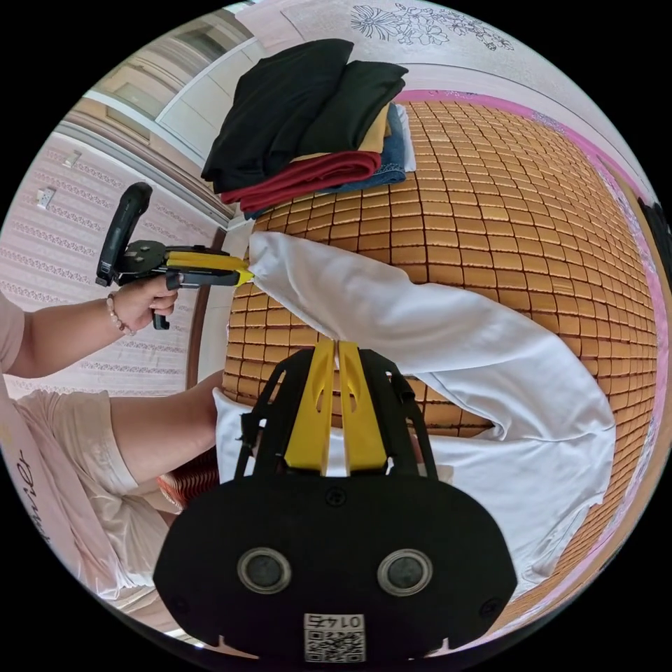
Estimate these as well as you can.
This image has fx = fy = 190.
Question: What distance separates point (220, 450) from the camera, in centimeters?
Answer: 28.4 centimeters

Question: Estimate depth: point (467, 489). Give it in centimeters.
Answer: 15.5 centimeters

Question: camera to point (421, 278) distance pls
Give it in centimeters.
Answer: 20.2 centimeters

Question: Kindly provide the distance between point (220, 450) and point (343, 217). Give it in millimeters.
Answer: 436 millimeters

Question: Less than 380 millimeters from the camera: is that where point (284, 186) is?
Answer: yep

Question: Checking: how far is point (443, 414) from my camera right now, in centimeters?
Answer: 18.3 centimeters

